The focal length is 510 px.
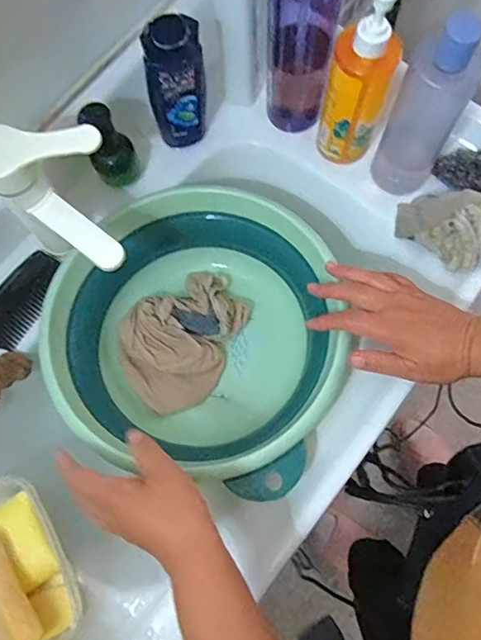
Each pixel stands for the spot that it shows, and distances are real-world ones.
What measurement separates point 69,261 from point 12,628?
0.35m

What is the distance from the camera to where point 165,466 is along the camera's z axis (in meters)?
0.41

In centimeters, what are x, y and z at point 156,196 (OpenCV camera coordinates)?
(-9.5, -13.9, 57.1)

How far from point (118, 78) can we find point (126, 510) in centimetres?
45.9

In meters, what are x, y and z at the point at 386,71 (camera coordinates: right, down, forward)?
(0.136, -0.233, 0.474)

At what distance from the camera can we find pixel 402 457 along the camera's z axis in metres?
1.23

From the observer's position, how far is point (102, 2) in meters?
0.51

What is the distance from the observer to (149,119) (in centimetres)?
60.1

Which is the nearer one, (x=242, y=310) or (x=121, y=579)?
(x=121, y=579)

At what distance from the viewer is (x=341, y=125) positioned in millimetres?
534

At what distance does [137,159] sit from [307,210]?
21.5 cm

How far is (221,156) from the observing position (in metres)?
0.62

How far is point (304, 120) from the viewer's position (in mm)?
611

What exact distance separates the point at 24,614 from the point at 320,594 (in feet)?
2.73

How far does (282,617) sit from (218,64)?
3.431ft

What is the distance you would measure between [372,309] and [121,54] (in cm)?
39.0

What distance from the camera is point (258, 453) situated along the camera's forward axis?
1.542 ft

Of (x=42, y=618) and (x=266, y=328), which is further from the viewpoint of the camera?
(x=266, y=328)

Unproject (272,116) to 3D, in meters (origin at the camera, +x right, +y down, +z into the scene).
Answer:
(0.039, -0.249, 0.617)

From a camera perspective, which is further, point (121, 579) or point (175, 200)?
point (175, 200)

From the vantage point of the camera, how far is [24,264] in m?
0.57
